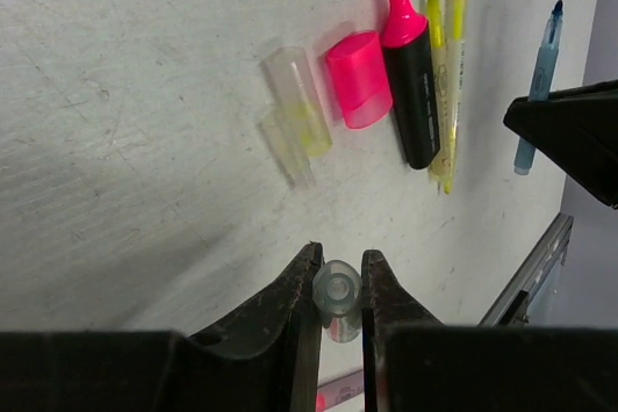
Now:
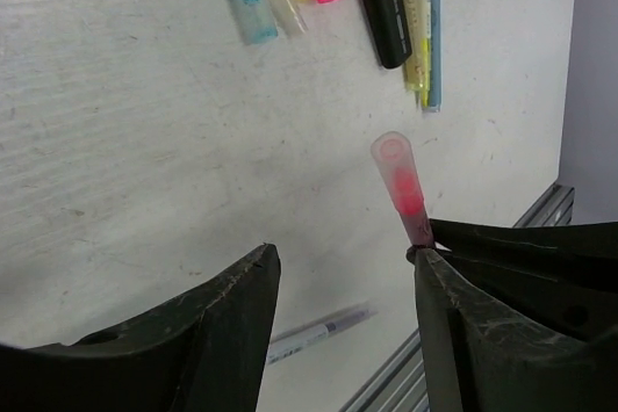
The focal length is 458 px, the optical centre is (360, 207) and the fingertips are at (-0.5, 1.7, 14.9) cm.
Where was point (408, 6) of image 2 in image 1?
[440, 100]
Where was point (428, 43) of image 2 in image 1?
[456, 132]
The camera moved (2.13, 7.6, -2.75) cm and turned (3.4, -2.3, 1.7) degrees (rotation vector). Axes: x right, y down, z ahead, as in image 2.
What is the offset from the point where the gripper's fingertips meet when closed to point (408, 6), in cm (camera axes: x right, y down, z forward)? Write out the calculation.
In image 1: (440, 100)
Lens distortion: small
With the camera's turn undone = (440, 100) rotated by (-3.4, 2.3, -1.7) degrees = (455, 125)
Shift in y = 125 - 6 = 119 px
Pixels from centre = 125 - 207 = -82 px
Depth = (focal length × move down - pixels from centre × move ahead) / shift = (458 × 7.6 - (-82) × (-2.75)) / 119 = (3480.8 - 225.5) / 119 = 3255.3 / 119 = 27.4 cm
Right of the camera = (x - centre x) × depth / focal length = (408 - 360) × 27.4 / 458 = 2.9 cm
Down from the camera = (y - centre y) × depth / focal length = (6 - 207) × 27.4 / 458 = -12.0 cm
Offset = (right, down, depth) - fingertips = (2.9, -12.0, 27.4) - (-0.5, 1.7, 14.9) = (3.4, -13.7, 12.5) cm
Between the fingers? no
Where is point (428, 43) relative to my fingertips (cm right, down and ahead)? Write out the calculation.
In image 1: (456, 132)
Lens distortion: small
With the camera's turn undone = (456, 132) rotated by (-3.4, 2.3, -1.7) degrees = (473, 156)
Shift in y = 156 - 43 = 113 px
Pixels from centre = 156 - 207 = -51 px
Depth = (focal length × move down - pixels from centre × move ahead) / shift = (458 × 7.6 - (-51) × (-2.75)) / 113 = (3480.8 - 140.25) / 113 = 3340.55 / 113 = 29.6 cm
Right of the camera = (x - centre x) × depth / focal length = (428 - 360) × 29.6 / 458 = 4.4 cm
Down from the camera = (y - centre y) × depth / focal length = (43 - 207) × 29.6 / 458 = -10.6 cm
Offset = (right, down, depth) - fingertips = (4.4, -10.6, 29.6) - (-0.5, 1.7, 14.9) = (4.9, -12.3, 14.7) cm
Between the fingers? no
